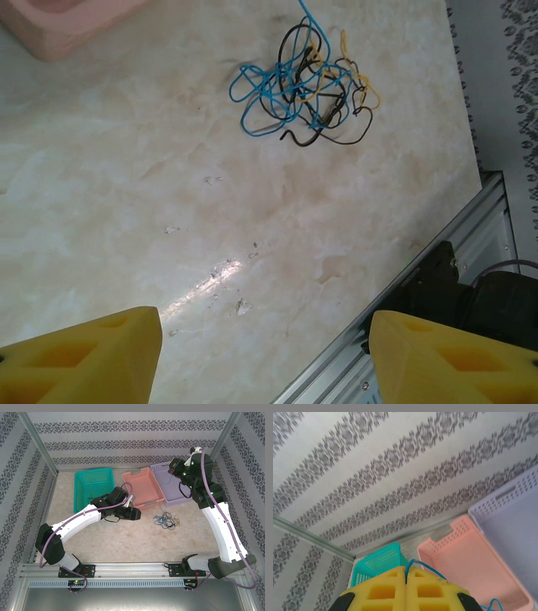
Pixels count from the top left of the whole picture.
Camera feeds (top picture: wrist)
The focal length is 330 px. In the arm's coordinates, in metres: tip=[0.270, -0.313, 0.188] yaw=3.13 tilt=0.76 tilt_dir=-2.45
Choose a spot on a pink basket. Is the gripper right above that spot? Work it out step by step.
Pink basket: pixel (59, 25)
Where the gripper would land: (122, 252)
Error right in the image ~ -0.045 m
Error up in the image ~ 0.111 m
Image right, in the arm's axes = (cos(yaw), sin(yaw)) = (cos(3.13), sin(3.13)) = (-1.000, 0.012)
Image up, in the arm's axes = (-sin(yaw), cos(yaw)) = (-0.012, -1.000)
Move = error right * image right + error up * image up = -0.045 * (-1.000, 0.012) + 0.111 * (-0.012, -1.000) = (0.044, -0.112) m
Goal = tip + move = (0.270, -0.313) + (0.044, -0.112) = (0.314, -0.425) m
Distance to move = sqrt(0.044**2 + (-0.112)**2) = 0.120 m
Lined up (within 0.02 m)? 0.120 >= 0.02, so no
